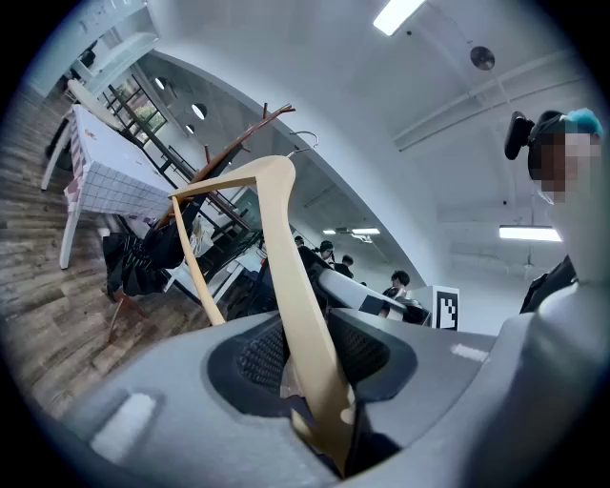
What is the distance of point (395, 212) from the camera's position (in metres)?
1.91

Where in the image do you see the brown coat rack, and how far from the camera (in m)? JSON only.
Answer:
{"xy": [251, 132], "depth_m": 0.615}

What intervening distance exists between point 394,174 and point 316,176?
2.60m

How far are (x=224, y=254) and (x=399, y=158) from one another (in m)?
2.84

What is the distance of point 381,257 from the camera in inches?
184.04

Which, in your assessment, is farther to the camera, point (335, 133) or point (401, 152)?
point (401, 152)

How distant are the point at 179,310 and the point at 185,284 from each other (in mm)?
366

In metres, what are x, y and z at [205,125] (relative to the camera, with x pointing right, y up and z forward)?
(-4.446, 5.107, 4.415)

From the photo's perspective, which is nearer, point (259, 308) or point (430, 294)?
point (430, 294)

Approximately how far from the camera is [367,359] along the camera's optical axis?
0.06 meters

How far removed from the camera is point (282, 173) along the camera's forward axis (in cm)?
14.6

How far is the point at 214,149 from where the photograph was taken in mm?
4815

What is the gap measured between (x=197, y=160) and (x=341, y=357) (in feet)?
24.45

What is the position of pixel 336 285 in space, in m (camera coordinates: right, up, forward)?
(0.034, -0.050, 0.160)

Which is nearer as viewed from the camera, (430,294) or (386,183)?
(430,294)

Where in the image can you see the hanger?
(285, 249)

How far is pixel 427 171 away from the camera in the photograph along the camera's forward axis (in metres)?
1.82

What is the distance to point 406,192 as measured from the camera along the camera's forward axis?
6.498 feet

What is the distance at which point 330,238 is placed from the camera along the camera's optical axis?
5891 mm
